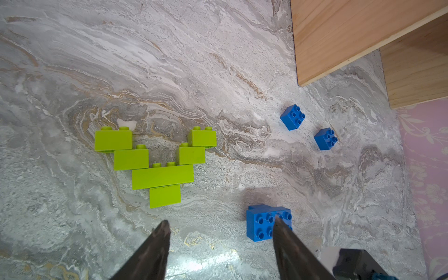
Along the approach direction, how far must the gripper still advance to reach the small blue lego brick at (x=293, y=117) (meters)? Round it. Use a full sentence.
The axial distance from the jaws to the small blue lego brick at (x=293, y=117) is 0.20 meters.
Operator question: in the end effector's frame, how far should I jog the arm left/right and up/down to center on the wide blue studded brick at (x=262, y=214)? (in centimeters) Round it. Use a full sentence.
In the gripper's own frame, pointing the fingers straight at the wide blue studded brick at (x=262, y=214) calls for a shift of 5 centimeters to the right and 9 centimeters down.
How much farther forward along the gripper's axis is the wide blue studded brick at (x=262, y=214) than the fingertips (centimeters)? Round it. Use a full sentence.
The along-axis distance from the fingertips to the wide blue studded brick at (x=262, y=214) works out to 8 centimeters.
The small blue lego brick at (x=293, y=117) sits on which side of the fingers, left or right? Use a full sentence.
Aligning the TCP with the small blue lego brick at (x=293, y=117) requires a shift to the right.
